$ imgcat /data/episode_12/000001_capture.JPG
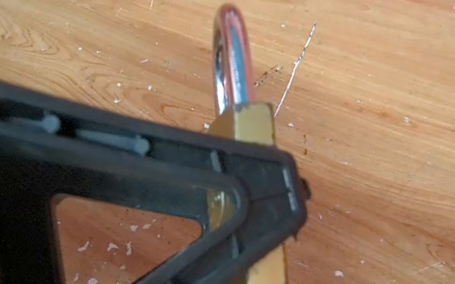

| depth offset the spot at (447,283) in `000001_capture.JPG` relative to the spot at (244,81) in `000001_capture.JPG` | 114 millimetres. |
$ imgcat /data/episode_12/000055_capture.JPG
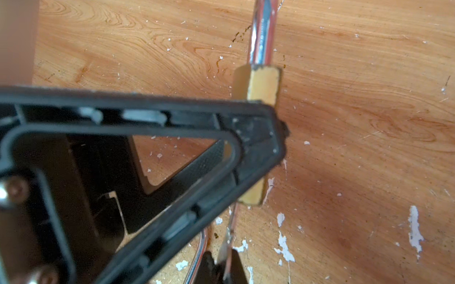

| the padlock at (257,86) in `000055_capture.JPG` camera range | 71 millimetres. |
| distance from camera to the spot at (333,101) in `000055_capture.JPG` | 231 millimetres. |
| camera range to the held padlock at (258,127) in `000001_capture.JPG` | 84 millimetres. |
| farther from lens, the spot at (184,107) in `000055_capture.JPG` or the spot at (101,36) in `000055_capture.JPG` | The spot at (101,36) in `000055_capture.JPG`. |
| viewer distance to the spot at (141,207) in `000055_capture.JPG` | 117 millimetres. |
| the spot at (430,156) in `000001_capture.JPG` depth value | 258 millimetres. |
